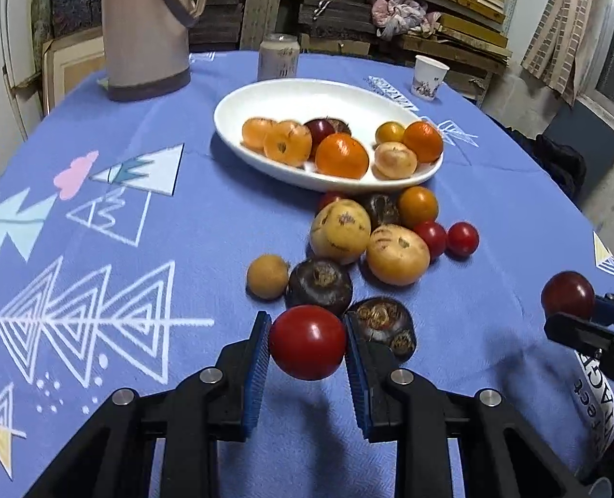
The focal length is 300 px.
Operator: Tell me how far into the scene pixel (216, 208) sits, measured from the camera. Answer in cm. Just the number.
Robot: 23.9
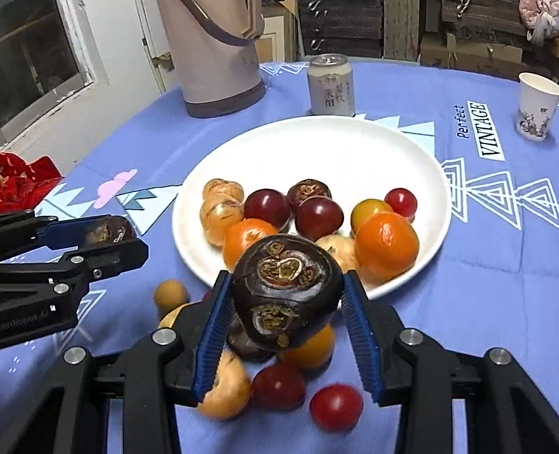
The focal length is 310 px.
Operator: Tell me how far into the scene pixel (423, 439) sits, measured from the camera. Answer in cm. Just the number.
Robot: 4.3
